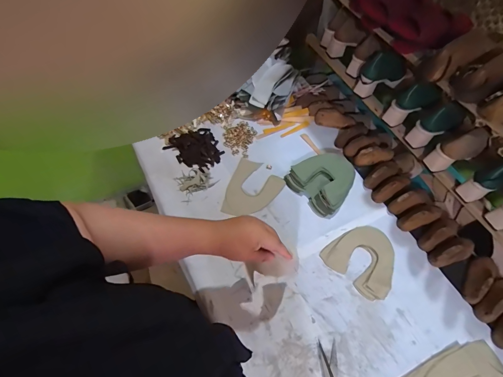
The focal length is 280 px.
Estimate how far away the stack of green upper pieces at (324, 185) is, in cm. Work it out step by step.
Opposite edges: (292, 165), (338, 210)
Physical span ≈ 18.7 cm
Span in the image = √((338 - 292)² + (210 - 165)²) = 64 px
Depth = focal length × physical span / span in the image = 280 × 18.7 / 64 = 81.8 cm
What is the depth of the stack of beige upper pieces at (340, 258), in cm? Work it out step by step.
Opposite edges: (327, 245), (387, 295)
Physical span ≈ 19.9 cm
Span in the image = √((387 - 327)² + (295 - 245)²) = 78 px
Depth = focal length × physical span / span in the image = 280 × 19.9 / 78 = 71.4 cm
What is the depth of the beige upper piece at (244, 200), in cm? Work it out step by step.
Opposite edges: (261, 163), (234, 216)
Physical span ≈ 17.3 cm
Span in the image = √((261 - 234)² + (216 - 163)²) = 59 px
Depth = focal length × physical span / span in the image = 280 × 17.3 / 59 = 82.1 cm
